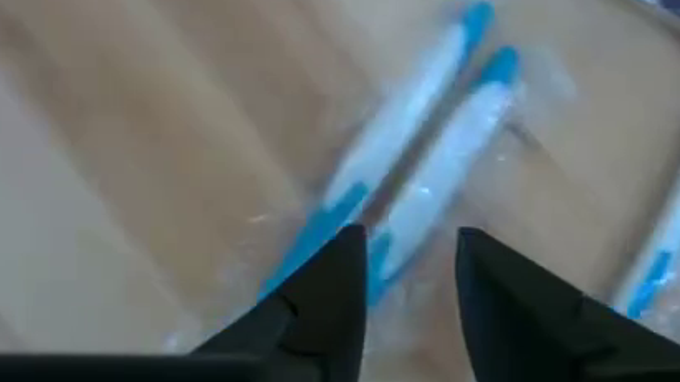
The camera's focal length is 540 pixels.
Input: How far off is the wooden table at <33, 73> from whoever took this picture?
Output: ~15.1 centimeters
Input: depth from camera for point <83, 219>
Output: ~15.3 centimeters
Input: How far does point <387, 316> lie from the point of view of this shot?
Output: ~15.2 centimeters
